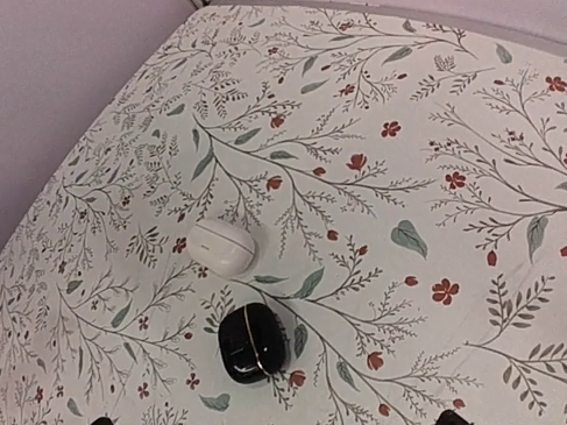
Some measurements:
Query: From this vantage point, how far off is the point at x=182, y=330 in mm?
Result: 307 mm.
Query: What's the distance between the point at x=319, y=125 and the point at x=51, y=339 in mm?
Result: 374 mm.
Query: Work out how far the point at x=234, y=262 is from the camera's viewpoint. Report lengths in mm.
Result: 293 mm.
